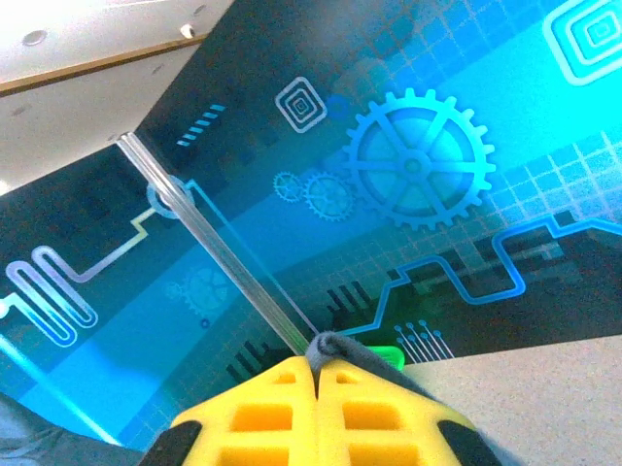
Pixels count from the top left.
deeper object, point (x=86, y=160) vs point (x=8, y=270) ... Point (x=86, y=160)
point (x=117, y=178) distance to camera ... 0.968 m
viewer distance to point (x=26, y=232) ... 0.791 m
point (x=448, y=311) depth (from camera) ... 0.880 m
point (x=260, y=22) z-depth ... 0.699 m
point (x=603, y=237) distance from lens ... 0.648 m
